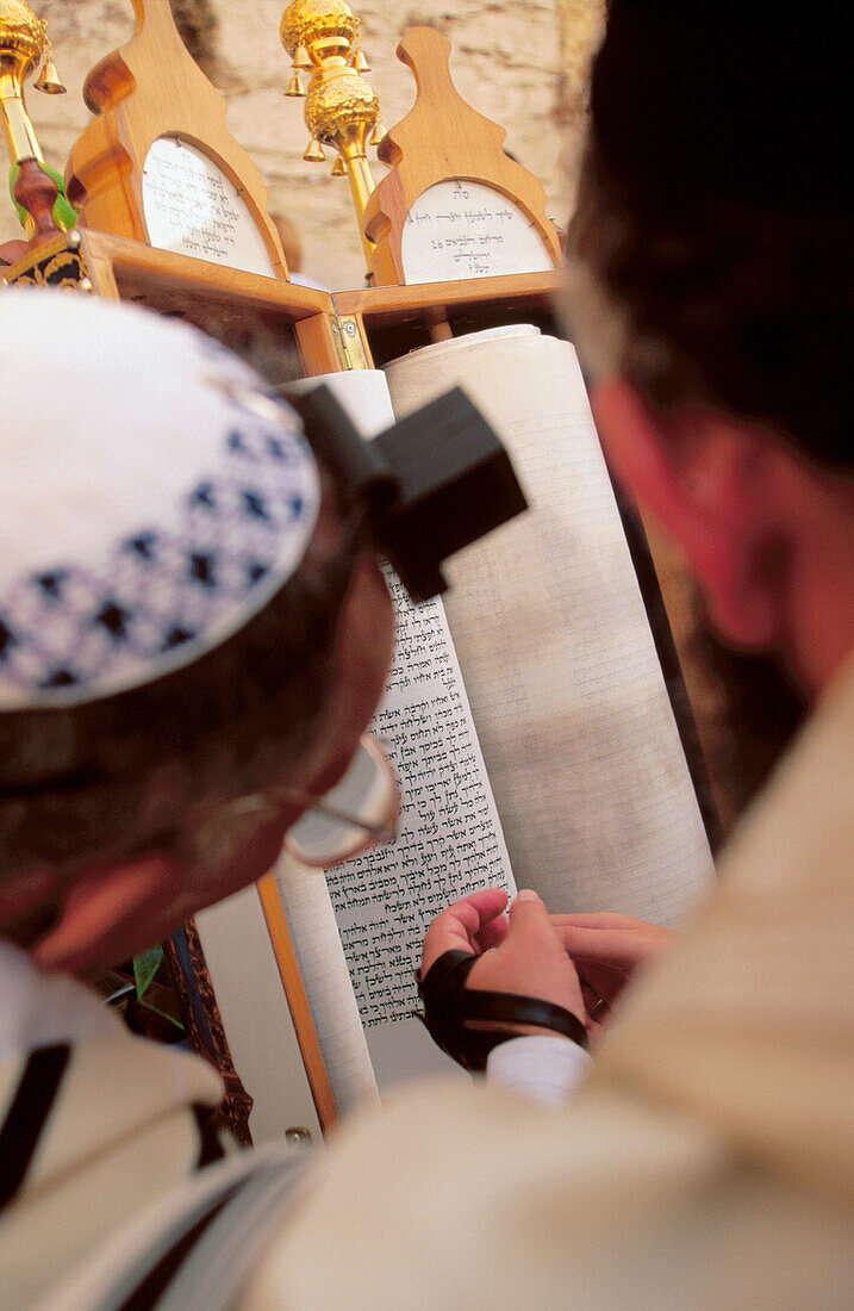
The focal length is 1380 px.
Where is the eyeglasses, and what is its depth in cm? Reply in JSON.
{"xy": [320, 818], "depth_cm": 73.3}
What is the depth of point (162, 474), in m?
0.504
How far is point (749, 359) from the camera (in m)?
0.467
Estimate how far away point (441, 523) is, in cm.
61.5
